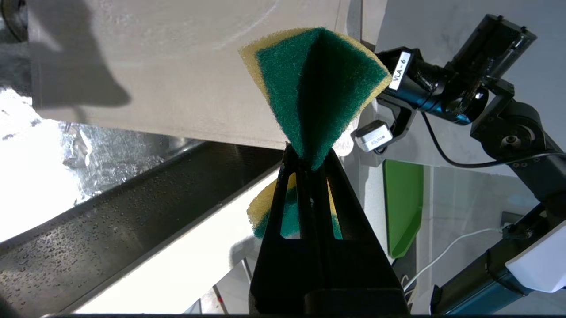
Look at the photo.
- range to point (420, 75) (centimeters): 33.1
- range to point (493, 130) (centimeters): 34.6
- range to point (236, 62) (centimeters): 31.7
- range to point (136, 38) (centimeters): 30.5
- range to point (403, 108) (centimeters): 36.4
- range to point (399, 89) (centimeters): 33.3
